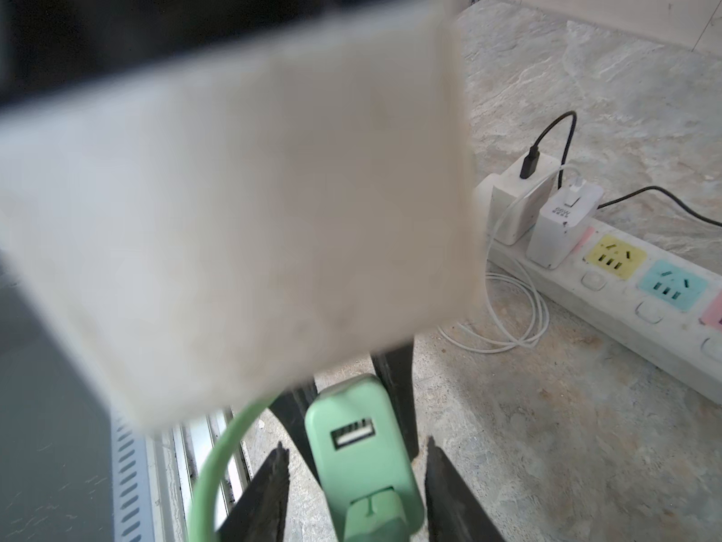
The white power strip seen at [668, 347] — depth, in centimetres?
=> 22.8 centimetres
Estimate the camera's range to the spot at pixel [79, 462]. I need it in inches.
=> 12.5 inches
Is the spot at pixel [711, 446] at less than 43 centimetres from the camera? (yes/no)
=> yes
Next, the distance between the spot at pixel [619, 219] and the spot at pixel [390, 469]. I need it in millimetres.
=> 369 millimetres
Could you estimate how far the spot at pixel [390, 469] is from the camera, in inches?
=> 3.2 inches
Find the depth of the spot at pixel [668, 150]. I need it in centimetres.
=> 35.6 centimetres
